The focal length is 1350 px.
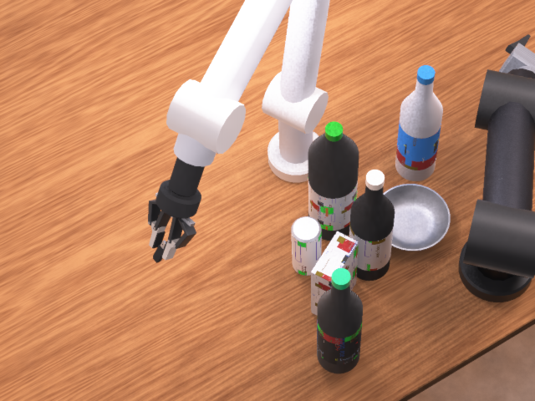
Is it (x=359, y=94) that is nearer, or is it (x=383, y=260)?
(x=383, y=260)

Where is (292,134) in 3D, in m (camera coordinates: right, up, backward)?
(0.047, 0.121, -2.472)

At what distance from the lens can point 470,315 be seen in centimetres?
242.9

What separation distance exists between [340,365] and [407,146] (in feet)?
1.402

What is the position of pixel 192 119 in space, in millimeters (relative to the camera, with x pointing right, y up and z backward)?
(-112, 121, -2024)

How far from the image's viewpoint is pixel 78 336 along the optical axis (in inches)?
95.73

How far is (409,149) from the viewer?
8.151 feet

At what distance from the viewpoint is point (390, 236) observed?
2360mm

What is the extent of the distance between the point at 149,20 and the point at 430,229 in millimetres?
744

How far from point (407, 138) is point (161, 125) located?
503 mm

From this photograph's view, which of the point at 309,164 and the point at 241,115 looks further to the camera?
the point at 309,164

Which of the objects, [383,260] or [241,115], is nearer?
[241,115]

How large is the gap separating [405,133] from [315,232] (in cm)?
25.6

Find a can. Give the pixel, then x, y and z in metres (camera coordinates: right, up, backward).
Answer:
(305,244), at (0.067, -0.077, -2.371)

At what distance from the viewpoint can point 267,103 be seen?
95.21 inches

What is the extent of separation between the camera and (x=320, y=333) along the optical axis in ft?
7.471

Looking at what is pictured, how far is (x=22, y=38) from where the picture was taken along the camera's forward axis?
9.100 feet

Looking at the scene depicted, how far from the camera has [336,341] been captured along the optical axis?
2261 mm
